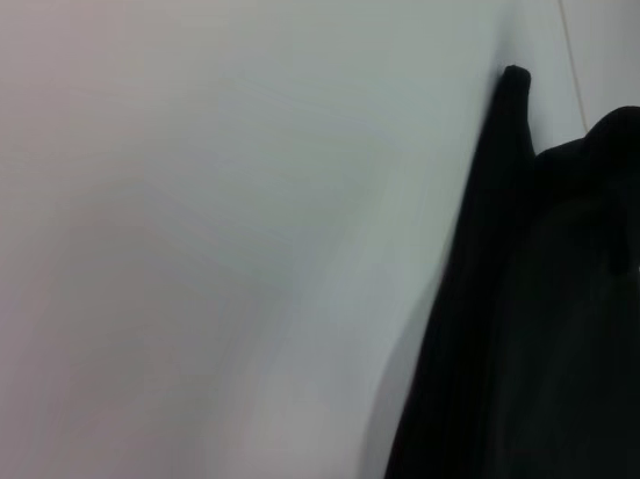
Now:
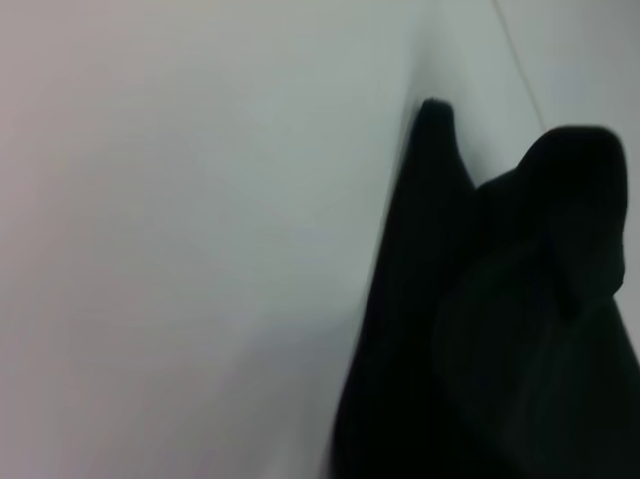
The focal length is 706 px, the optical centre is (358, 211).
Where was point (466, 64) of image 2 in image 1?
[534, 47]
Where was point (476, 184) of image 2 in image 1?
[536, 152]
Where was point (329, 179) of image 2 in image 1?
[440, 118]
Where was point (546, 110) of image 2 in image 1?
[585, 104]
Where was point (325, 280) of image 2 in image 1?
[431, 201]
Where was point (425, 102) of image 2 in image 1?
[508, 68]
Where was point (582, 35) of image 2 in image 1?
[617, 43]
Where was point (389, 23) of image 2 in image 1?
out of view
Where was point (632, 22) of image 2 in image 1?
out of view
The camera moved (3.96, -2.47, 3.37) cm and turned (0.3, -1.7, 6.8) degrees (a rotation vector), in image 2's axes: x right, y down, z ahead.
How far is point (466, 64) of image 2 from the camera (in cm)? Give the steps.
Match in image 1: (534, 47)
Lens distortion: small
With the camera's turn undone = (534, 47) rotated by (-0.3, 1.7, -6.8) degrees = (535, 29)
Parallax in x = 535 - 466 = 69 px
Pixels from centre = 535 - 358 = 177 px
Depth = (focal length · move right - pixels from centre · move ahead) / parallax = (706 · 3.96 - 177 · 3.37) / 69 = (2795.76 - 596.49) / 69 = 2199.27 / 69 = 31.9 cm
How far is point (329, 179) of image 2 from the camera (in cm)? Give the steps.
Match in image 1: (440, 118)
Lens distortion: small
With the camera's turn undone = (440, 118) rotated by (-0.3, 1.7, -6.8) degrees = (450, 111)
Parallax in x = 450 - 329 = 121 px
Pixels from centre = 450 - 358 = 92 px
Depth = (focal length · move right - pixels from centre · move ahead) / parallax = (706 · 3.96 - 92 · 3.37) / 121 = (2795.76 - 310.04) / 121 = 2485.72 / 121 = 20.5 cm
